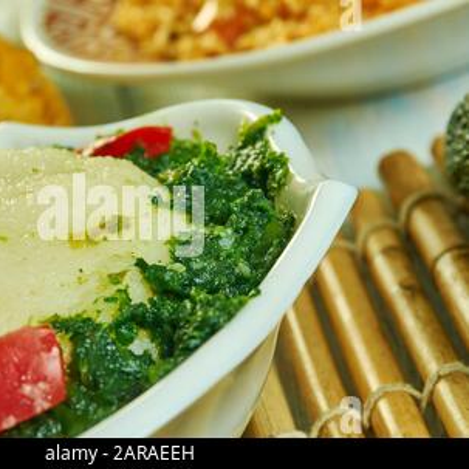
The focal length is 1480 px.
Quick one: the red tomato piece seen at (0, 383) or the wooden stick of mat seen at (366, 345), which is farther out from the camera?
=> the wooden stick of mat
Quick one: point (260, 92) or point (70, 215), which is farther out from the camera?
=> point (260, 92)
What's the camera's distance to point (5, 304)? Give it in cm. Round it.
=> 33 cm
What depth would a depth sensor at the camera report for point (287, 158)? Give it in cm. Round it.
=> 37 cm
